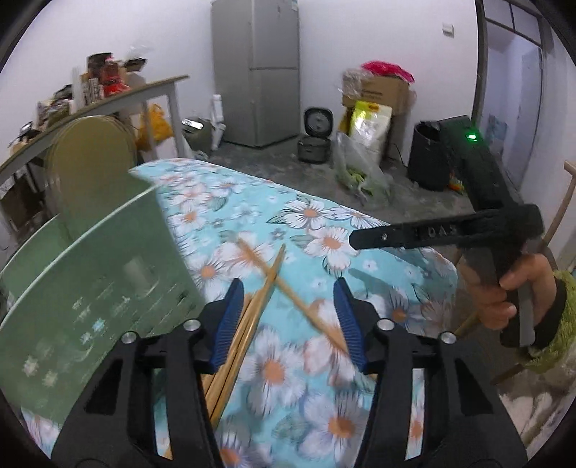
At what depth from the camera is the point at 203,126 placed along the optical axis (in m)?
1.68

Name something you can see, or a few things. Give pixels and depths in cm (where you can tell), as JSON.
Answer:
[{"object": "green perforated utensil holder", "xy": [94, 284]}, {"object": "rice cooker", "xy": [317, 144], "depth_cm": 161.4}, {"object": "floral tablecloth", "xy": [317, 252], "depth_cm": 24.7}, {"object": "fridge", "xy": [259, 68], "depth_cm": 150.5}]

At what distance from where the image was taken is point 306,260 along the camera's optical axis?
239mm

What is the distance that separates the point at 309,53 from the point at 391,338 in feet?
8.03

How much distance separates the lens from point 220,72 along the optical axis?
1.71 meters

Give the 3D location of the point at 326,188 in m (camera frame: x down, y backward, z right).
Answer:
(-0.256, -1.378, 0.238)

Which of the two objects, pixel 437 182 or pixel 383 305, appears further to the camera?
pixel 437 182

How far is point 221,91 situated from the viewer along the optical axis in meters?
1.84

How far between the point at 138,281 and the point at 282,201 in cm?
24.9

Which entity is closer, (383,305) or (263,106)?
(383,305)

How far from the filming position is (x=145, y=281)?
10.3cm

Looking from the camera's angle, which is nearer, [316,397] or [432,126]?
[316,397]

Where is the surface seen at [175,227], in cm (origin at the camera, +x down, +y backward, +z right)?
(-0.2, -27.9, -15.8)

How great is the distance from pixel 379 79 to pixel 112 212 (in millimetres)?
1756

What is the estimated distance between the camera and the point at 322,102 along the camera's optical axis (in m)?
1.96

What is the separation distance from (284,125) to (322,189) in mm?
1098

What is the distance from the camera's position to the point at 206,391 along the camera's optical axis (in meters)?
0.13

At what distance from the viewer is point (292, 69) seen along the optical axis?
1.76 meters
